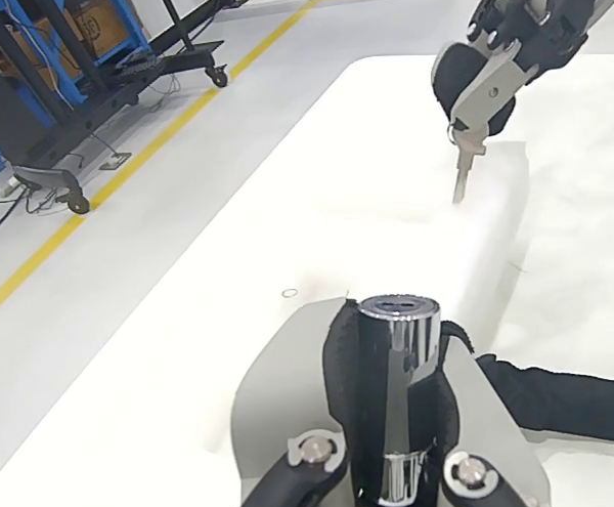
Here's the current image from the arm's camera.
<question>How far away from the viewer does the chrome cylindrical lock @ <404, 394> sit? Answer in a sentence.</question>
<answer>In this image, the depth of the chrome cylindrical lock @ <404, 394> is roughly 0.11 meters.</answer>
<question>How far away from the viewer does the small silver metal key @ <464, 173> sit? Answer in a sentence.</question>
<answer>In this image, the depth of the small silver metal key @ <464, 173> is roughly 0.33 meters.</answer>
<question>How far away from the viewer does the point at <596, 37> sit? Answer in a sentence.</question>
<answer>In this image, the depth of the point at <596, 37> is roughly 1.80 meters.</answer>
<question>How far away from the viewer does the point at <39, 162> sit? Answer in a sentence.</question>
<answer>In this image, the depth of the point at <39, 162> is roughly 2.09 meters.</answer>
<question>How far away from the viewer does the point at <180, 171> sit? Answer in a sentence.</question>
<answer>In this image, the depth of the point at <180, 171> is roughly 2.03 meters.</answer>
